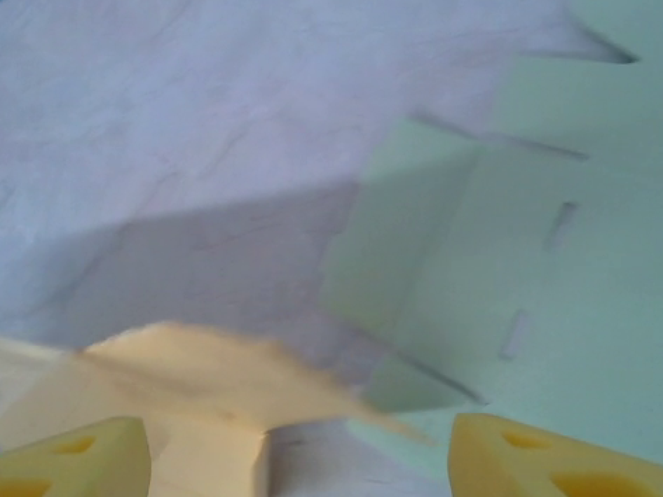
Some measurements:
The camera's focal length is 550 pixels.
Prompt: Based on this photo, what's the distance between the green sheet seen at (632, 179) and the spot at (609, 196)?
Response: 1.0 cm

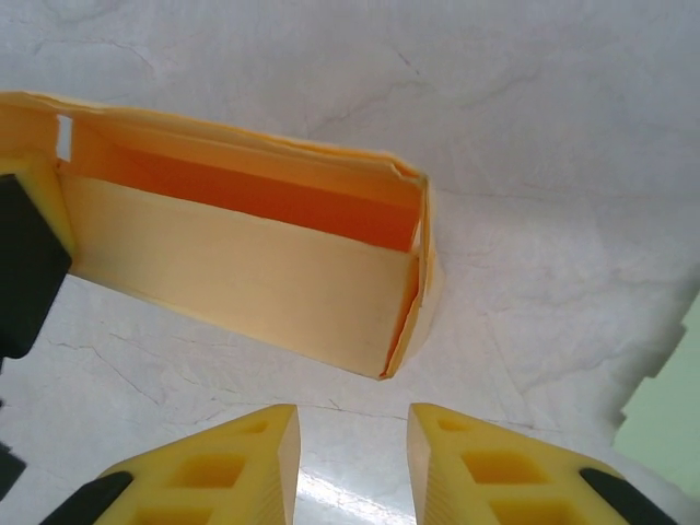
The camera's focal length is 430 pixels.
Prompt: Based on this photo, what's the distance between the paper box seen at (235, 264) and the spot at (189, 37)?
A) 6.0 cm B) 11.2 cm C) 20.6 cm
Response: C)

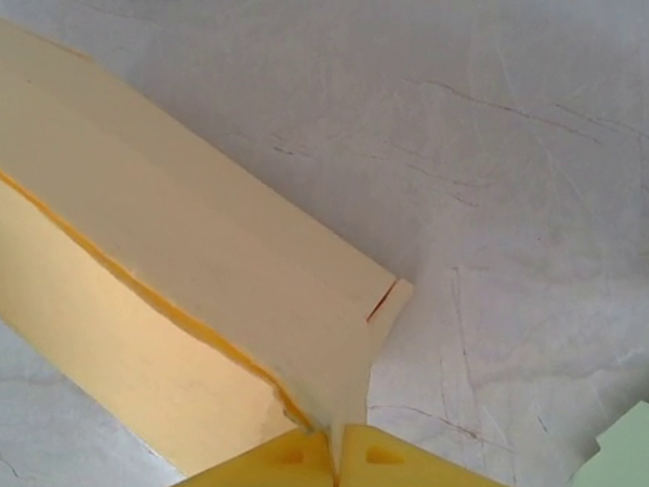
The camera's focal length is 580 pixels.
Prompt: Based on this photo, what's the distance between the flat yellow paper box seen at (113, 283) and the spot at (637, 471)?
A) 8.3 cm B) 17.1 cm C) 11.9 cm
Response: B)

